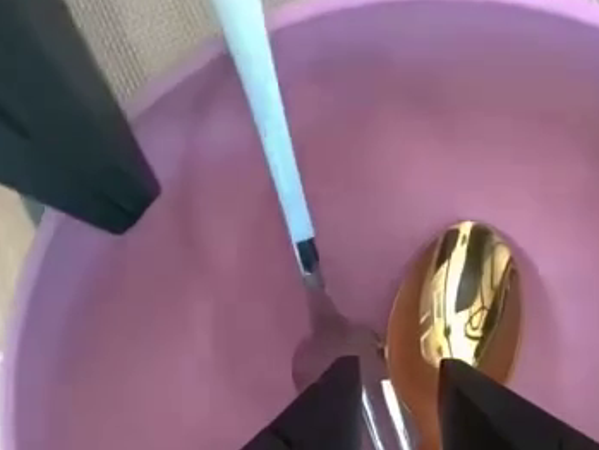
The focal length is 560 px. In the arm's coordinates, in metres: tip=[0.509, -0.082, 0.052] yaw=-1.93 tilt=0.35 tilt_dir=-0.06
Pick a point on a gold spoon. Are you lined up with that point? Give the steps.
Gold spoon: pixel (464, 308)
Where the gripper would land: (404, 355)
Error right in the image ≈ 0.015 m
Error up in the image ≈ 0.012 m
Image right, in the arm's axes = (cos(yaw), sin(yaw)) = (cos(-1.93), sin(-1.93)) = (-0.352, -0.936)
Image up, in the arm's axes = (-sin(yaw), cos(yaw)) = (0.936, -0.352)
Move = error right × image right + error up × image up = 0.015 × (-0.352, -0.936) + 0.012 × (0.936, -0.352) = (0.006, -0.018) m
Goal = tip + move = (0.509, -0.082) + (0.006, -0.018) = (0.515, -0.100) m
Distance to move = √(0.006² + (-0.018)²) = 0.019 m
Lined up (within 0.02 m)? 0.019 < 0.02, so yes
